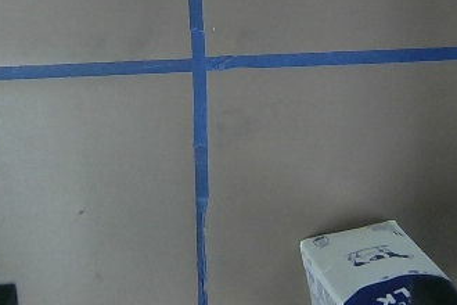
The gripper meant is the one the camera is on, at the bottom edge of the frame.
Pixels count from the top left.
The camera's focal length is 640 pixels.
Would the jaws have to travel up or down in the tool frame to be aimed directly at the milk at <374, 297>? down
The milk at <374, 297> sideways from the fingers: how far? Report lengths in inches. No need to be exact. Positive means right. 4
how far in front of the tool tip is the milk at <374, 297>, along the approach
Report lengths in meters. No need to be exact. 0.20
